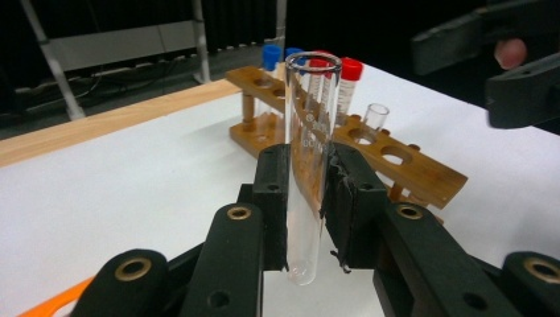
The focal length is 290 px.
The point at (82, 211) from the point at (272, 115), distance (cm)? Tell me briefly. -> Close to 23.4 cm.
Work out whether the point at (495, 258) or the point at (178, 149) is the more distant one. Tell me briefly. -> Probably the point at (178, 149).
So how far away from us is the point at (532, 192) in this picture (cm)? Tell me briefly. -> The depth is 30.8 cm.
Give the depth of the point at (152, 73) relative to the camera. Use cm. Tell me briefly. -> About 196.6 cm from the camera.
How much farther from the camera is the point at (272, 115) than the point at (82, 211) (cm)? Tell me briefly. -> Depth difference is 12.1 cm.
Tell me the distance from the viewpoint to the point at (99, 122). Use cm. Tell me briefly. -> Roughly 41.1 cm.
